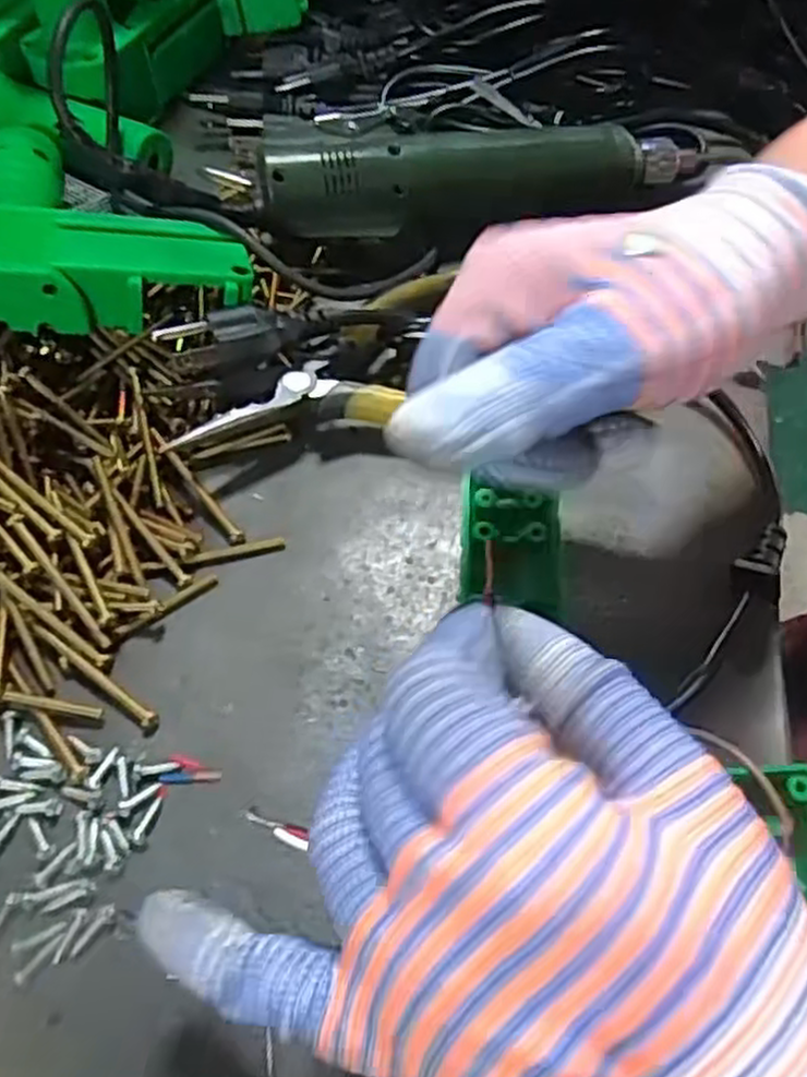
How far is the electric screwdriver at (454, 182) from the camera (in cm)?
39.5
